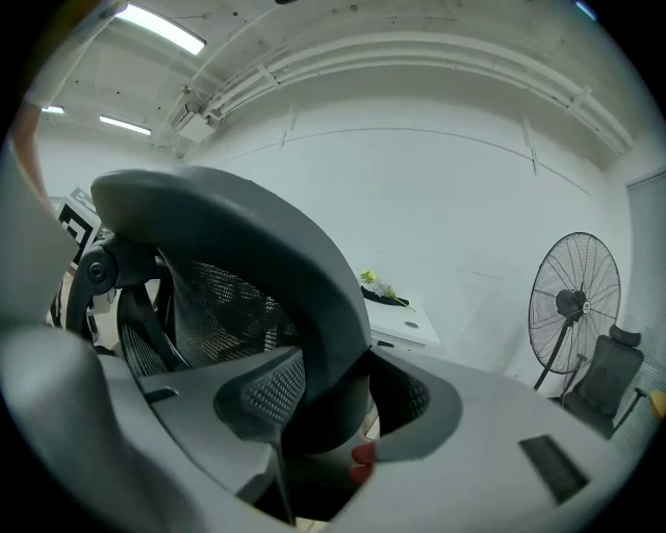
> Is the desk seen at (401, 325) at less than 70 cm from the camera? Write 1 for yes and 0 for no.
0
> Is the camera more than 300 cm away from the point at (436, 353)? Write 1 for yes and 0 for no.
0
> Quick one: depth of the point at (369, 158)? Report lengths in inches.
It's roughly 65.0 in from the lens.
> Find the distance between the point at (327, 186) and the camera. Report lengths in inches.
Maybe 73.1 in.
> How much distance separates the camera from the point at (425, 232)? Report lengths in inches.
It's about 57.3 in away.
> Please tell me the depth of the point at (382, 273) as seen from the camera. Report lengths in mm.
Maybe 1625 mm.
